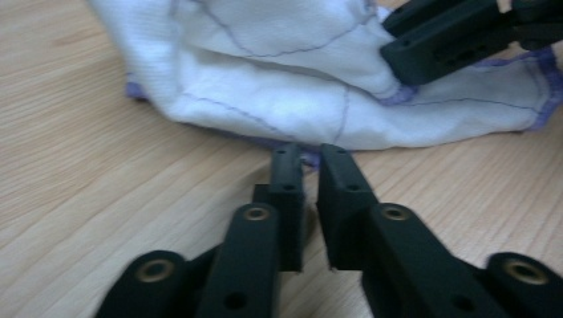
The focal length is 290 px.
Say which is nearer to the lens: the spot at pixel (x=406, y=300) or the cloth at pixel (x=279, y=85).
The spot at pixel (x=406, y=300).
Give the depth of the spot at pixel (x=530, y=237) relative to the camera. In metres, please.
Roughly 0.112 m.
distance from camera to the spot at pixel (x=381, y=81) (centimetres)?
Roughly 11.6 cm.
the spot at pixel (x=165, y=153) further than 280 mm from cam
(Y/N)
N.
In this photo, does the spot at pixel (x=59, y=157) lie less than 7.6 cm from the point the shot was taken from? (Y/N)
N.
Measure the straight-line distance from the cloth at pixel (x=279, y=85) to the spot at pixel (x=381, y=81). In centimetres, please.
Roughly 4.1 cm.
